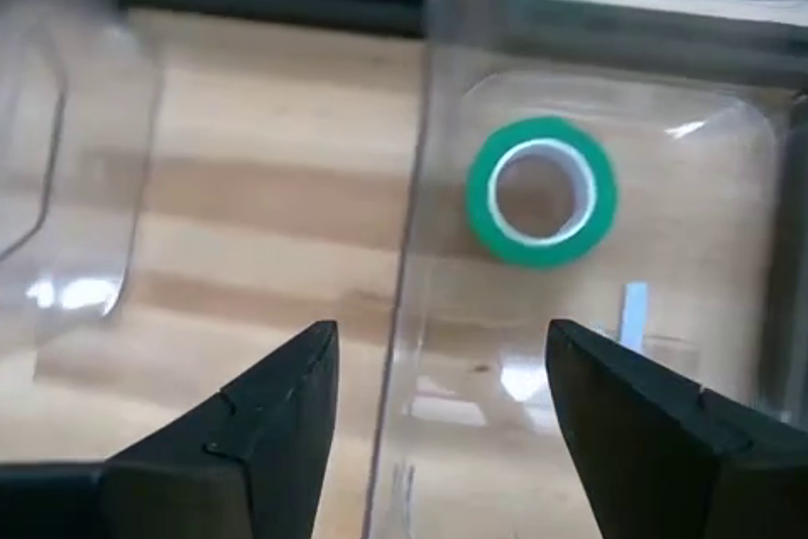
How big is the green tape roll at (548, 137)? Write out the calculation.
True span: about 6.1 cm
Edges: (541, 117), (541, 267)
Apparent span = 267 - 117 = 150 px
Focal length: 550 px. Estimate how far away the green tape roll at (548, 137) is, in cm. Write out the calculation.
Distance from the camera = focal length * true span / apparent span = 550 * 6.1 / 150 = 22.4 cm
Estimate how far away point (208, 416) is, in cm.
6.7
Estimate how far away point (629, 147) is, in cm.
24.6
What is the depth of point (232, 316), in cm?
25.9
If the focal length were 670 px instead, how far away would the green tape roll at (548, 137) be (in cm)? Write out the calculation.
Distance from the camera = focal length * true span / apparent span = 670 * 6.1 / 150 = 27.2 cm
